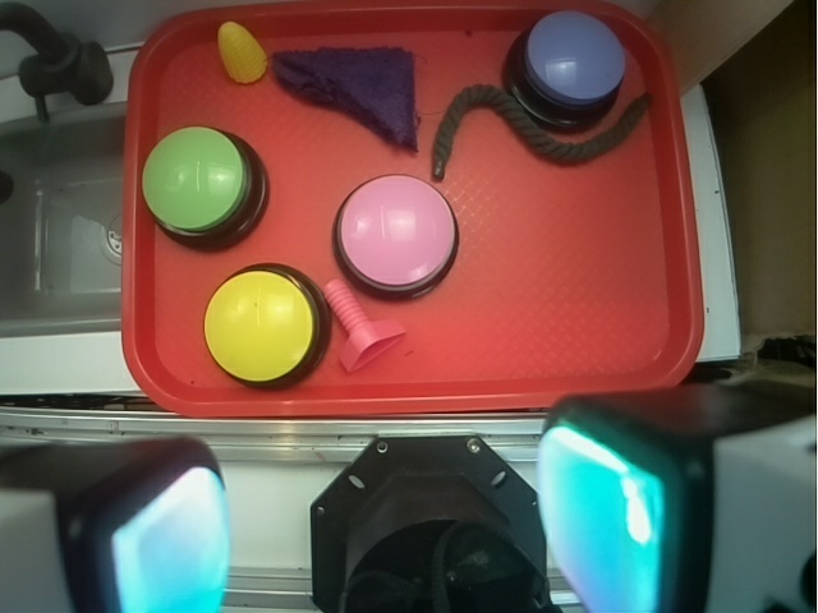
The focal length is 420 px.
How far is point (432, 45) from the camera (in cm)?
31.3
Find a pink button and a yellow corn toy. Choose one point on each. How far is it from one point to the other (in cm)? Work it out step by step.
Pink button: pixel (398, 235), depth ≈ 27.6 cm
Yellow corn toy: pixel (240, 52), depth ≈ 28.9 cm
Gap across the image ≈ 17.5 cm
Depth gap = 28.9 - 27.6 = 1.3 cm
Straight-line distance = sqrt(gap across the image^2 + depth gap^2) = sqrt(17.5^2 + 1.3^2) = 17.5 cm
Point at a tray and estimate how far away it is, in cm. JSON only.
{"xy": [563, 321], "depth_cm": 30.0}
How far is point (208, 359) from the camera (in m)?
0.293
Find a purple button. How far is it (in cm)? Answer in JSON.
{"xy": [575, 58], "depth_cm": 27.4}
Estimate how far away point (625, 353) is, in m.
0.301
